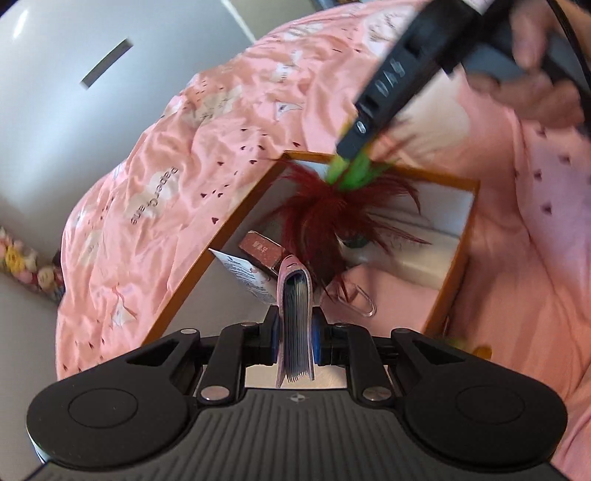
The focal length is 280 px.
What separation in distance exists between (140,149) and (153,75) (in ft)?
4.336

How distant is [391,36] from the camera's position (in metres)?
0.452

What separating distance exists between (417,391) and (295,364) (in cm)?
8.0

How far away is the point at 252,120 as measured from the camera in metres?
0.577

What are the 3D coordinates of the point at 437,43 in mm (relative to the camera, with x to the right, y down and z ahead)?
(60, -86, 81)

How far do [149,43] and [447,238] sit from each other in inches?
83.22

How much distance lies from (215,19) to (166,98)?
2.359 feet

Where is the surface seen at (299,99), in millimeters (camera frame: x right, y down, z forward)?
(7, -309, 523)

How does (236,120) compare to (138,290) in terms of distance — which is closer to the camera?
(138,290)

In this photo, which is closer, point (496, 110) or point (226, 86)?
point (496, 110)

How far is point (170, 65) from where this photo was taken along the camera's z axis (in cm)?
149.9

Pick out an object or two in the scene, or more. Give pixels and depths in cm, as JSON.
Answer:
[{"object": "open cardboard box", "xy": [173, 307], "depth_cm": 25.0}, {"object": "pink card wallet", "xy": [293, 315], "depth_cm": 13.6}, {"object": "reddish-brown small carton", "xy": [264, 254], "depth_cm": 26.5}, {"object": "dark red feathers", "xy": [321, 218], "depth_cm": 23.8}, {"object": "large paper clip", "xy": [360, 300], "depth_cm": 25.2}, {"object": "white printed card", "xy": [243, 276], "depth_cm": 27.4}]

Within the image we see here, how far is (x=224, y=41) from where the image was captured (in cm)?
160.5

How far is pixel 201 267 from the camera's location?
265 mm

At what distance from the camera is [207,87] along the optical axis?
793mm

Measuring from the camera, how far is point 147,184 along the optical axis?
589 millimetres

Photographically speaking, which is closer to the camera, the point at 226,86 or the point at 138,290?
the point at 138,290

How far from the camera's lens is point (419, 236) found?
0.266 meters
